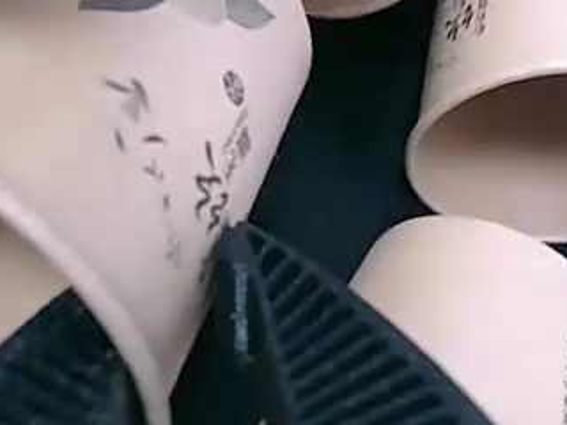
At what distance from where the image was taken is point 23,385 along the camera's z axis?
9.9 centimetres

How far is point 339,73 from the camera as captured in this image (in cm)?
23.3

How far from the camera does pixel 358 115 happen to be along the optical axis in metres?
0.23

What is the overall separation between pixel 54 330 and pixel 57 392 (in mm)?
10

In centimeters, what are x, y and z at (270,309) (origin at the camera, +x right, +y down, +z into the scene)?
(-0.2, 1.4, 11.4)

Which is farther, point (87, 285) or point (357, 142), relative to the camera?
point (357, 142)

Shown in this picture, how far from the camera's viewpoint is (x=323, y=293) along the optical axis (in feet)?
0.38

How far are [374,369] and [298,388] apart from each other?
0.033 feet

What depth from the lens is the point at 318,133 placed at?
0.728 feet

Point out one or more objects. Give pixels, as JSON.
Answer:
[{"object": "paper cup", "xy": [13, 192]}]

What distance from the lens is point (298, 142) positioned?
216 mm

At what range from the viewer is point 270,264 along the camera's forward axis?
126mm

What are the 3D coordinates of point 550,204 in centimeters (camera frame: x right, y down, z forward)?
(7.9, -0.2, 23.6)

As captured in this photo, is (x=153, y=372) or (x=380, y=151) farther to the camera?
(x=380, y=151)

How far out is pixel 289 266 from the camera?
0.12 meters

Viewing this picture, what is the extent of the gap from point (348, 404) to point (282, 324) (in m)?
0.02

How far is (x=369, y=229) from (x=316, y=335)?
0.380ft
